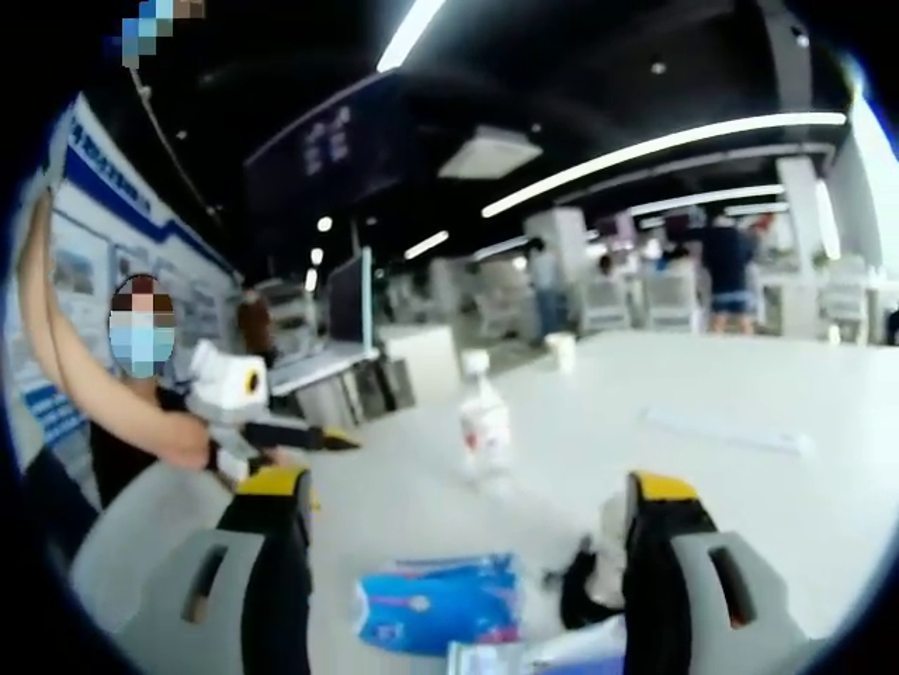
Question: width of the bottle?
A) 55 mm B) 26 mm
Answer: A) 55 mm

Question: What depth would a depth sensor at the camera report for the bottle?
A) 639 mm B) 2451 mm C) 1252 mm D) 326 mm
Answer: D) 326 mm

